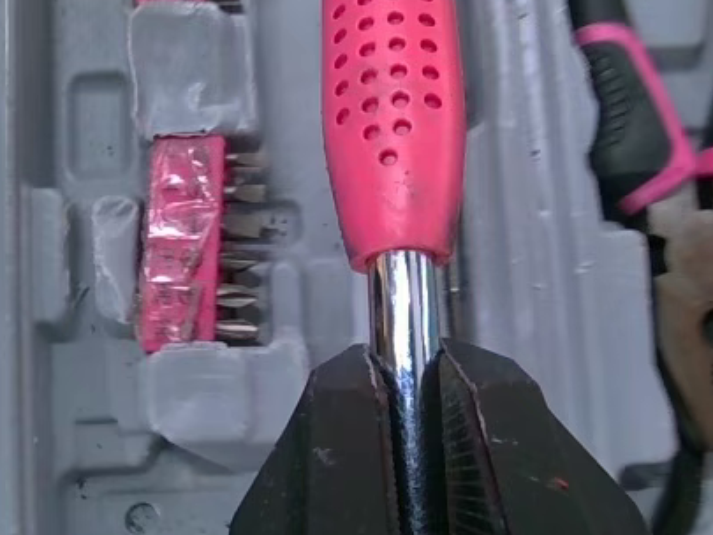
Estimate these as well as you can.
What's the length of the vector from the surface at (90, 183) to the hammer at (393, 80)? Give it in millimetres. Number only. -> 83
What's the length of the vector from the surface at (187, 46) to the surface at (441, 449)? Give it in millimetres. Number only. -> 109
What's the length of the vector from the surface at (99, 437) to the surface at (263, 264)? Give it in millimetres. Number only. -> 51
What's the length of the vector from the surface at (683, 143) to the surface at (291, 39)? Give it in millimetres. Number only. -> 94
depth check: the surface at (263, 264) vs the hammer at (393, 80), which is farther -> surface at (263, 264)
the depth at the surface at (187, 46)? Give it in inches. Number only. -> 6.1
